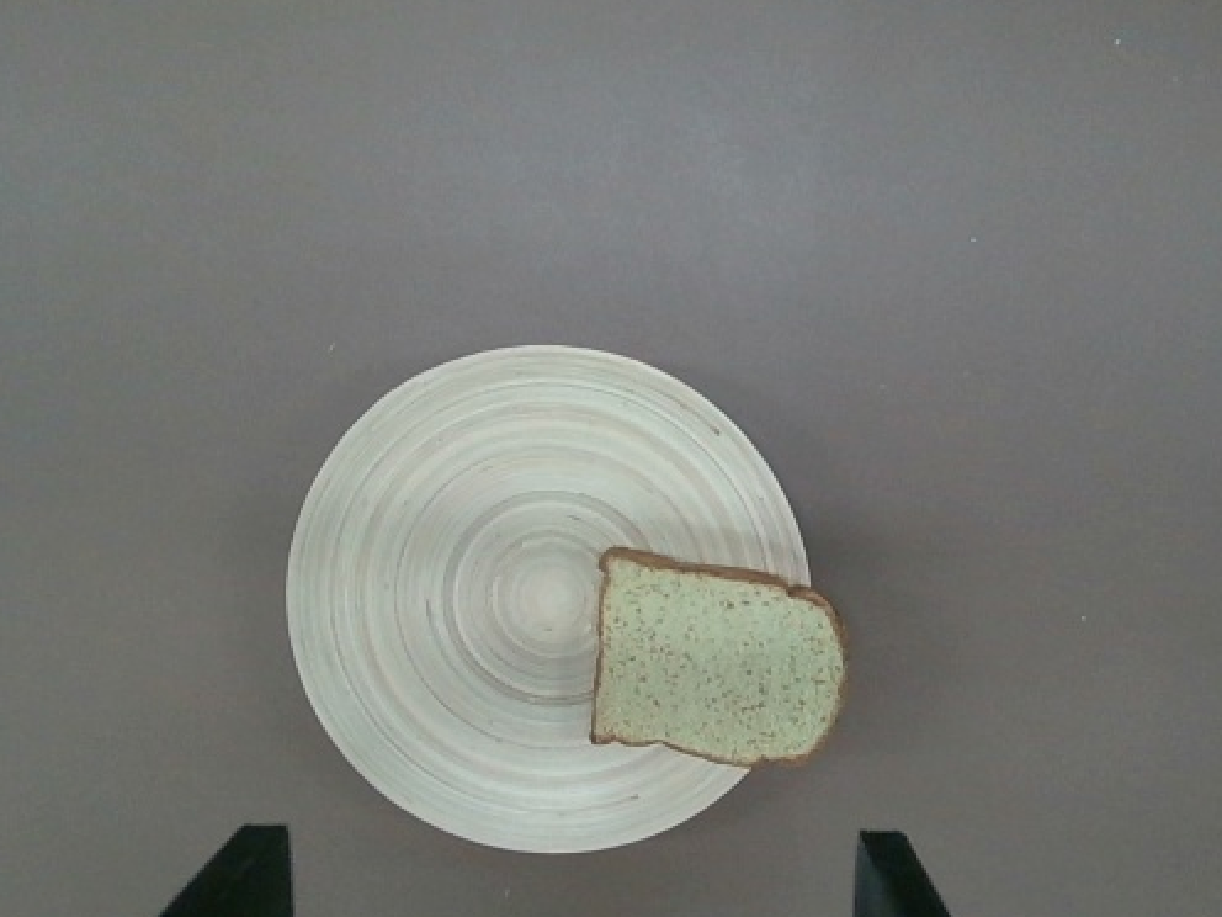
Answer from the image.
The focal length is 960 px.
Grasp planning: width of the bread at 720,661?
A) 5.4 in
B) 11.3 in
Answer: A
Say the depth of the crust at 612,553.
A) 9.8 in
B) 21.6 in
Answer: B
